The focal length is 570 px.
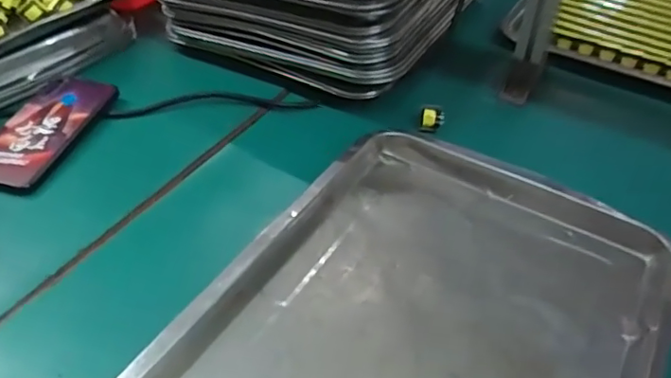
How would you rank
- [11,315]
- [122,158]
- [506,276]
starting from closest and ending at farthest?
[11,315] < [506,276] < [122,158]

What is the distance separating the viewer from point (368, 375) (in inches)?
14.88

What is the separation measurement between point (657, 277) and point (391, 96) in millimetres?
307

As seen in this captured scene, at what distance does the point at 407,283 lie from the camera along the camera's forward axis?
440 mm

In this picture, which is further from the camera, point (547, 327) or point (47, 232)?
point (47, 232)

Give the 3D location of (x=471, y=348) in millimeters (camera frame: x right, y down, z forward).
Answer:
(96, 112, 394)

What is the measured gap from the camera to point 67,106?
1.865 feet

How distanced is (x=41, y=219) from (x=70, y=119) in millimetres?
110

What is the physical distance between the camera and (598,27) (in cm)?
68.8

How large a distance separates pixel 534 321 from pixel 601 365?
0.053 m

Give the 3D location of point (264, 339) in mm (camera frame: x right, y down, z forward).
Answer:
(-48, 102, 381)

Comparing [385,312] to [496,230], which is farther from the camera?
[496,230]

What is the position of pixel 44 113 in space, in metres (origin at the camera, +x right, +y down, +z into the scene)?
(-0.283, -0.073, 0.561)

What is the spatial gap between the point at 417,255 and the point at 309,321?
11.4 cm

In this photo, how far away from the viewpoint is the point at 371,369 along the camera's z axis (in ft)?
1.254

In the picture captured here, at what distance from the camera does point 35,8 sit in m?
0.631

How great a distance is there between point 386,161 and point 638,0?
18.51 inches

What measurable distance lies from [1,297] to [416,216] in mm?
338

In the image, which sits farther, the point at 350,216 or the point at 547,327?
the point at 350,216

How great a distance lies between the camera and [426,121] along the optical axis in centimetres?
56.2

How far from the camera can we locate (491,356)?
1.269 feet

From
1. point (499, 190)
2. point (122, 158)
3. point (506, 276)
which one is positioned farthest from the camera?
point (122, 158)

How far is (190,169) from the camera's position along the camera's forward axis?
0.521 meters
